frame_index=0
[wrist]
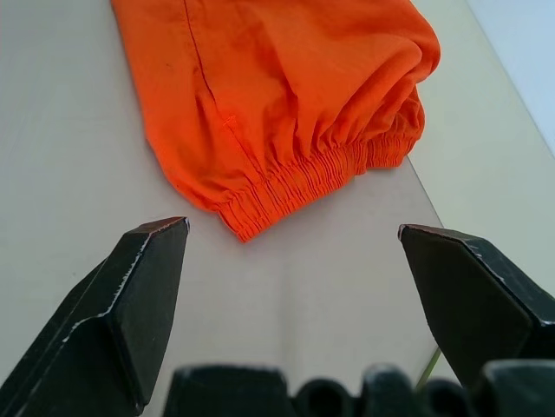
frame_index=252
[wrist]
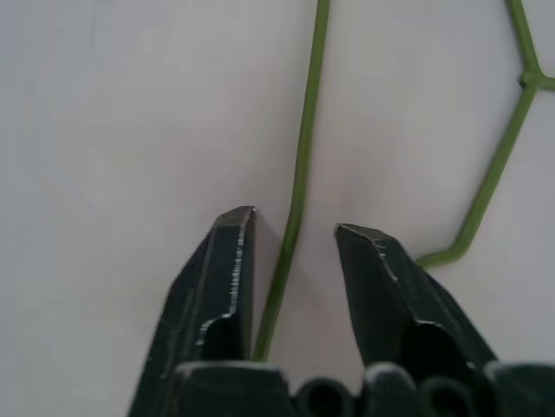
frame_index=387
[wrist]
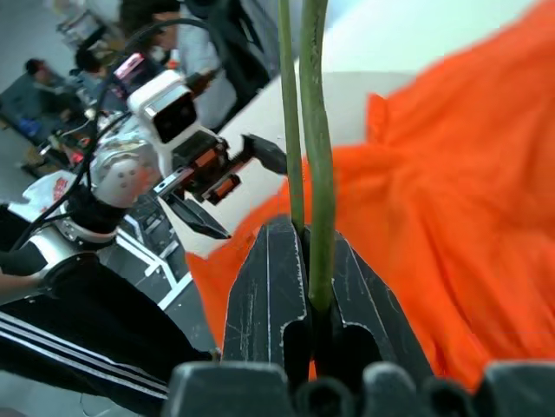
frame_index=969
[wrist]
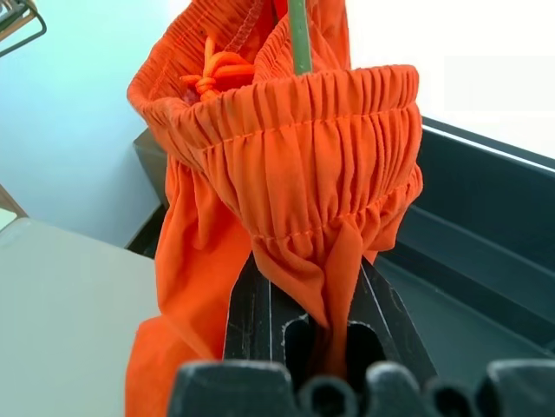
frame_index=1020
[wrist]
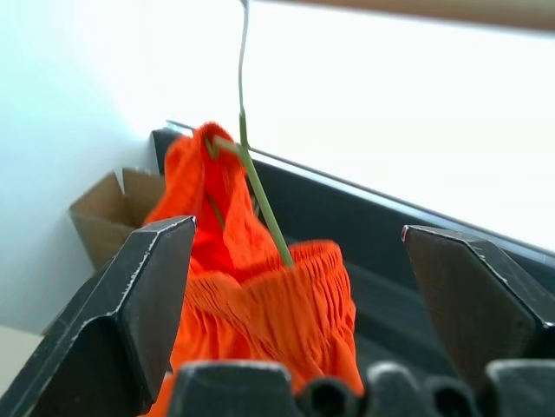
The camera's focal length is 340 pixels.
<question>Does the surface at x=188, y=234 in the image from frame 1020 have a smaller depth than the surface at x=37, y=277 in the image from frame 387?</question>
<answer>Yes</answer>
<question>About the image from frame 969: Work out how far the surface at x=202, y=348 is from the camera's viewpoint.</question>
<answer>10.4 centimeters</answer>
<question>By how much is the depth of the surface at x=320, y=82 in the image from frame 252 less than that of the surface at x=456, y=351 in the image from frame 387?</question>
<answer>7.6 centimeters</answer>
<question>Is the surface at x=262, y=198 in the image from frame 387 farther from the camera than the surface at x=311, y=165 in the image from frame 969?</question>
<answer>Yes</answer>
